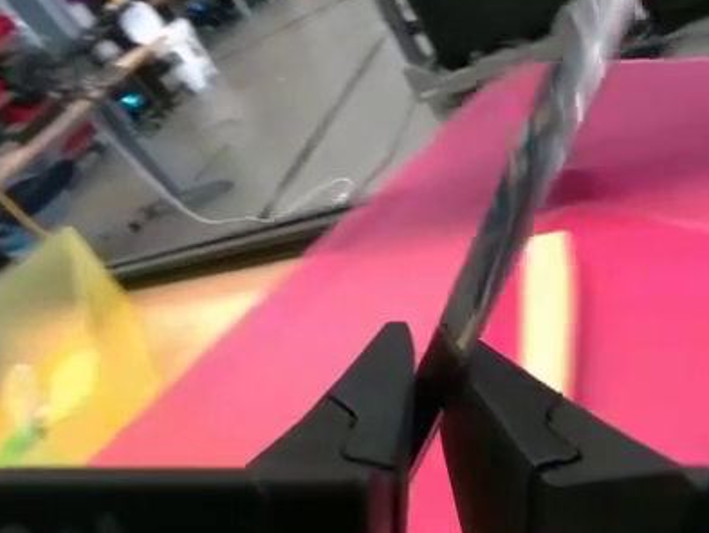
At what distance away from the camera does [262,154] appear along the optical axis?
2537 millimetres

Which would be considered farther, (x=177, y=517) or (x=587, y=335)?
(x=587, y=335)

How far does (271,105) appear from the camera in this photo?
2932 millimetres

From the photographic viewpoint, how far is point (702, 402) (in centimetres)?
16.3

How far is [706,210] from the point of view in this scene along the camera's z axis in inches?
8.13

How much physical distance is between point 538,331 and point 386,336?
0.119 metres

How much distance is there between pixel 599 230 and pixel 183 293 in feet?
0.730

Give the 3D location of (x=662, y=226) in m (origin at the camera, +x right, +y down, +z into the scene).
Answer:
(0.116, -0.015, 0.215)

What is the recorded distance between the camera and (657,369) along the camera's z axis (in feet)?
0.576

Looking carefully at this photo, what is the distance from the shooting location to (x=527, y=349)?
19.9cm

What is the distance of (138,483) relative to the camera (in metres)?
0.035

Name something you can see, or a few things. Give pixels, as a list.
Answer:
- shiny shaft (478, 308)
- slim silvery utensil (542, 154)

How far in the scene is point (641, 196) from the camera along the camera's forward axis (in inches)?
8.82

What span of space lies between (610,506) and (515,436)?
0.020m

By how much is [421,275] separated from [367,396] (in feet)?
0.497

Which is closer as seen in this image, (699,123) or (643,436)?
(643,436)

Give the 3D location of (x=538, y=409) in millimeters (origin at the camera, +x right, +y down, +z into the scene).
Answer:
(22, 17, 71)

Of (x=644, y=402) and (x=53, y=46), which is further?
(x=53, y=46)
